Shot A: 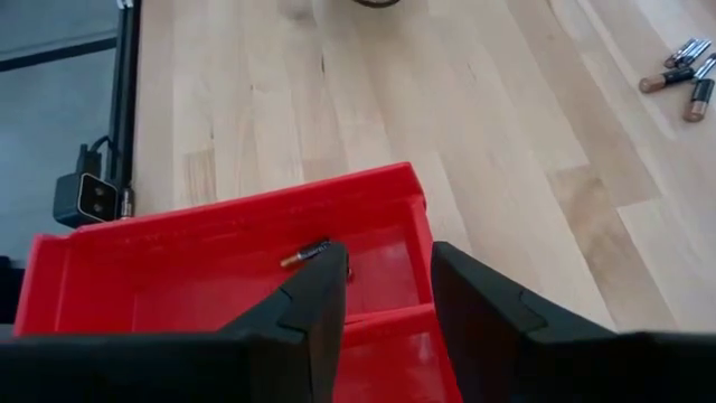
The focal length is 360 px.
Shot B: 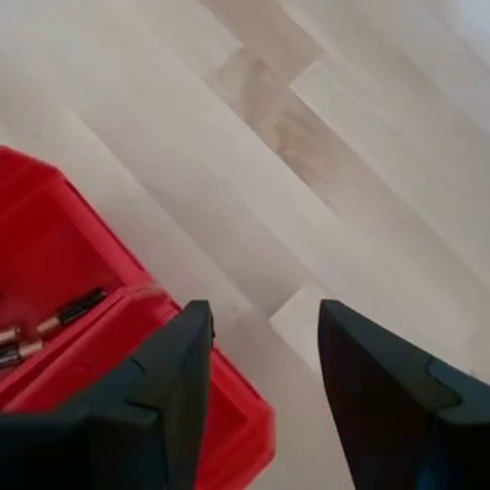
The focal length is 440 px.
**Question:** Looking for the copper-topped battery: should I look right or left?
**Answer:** left

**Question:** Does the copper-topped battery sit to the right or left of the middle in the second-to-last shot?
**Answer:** right

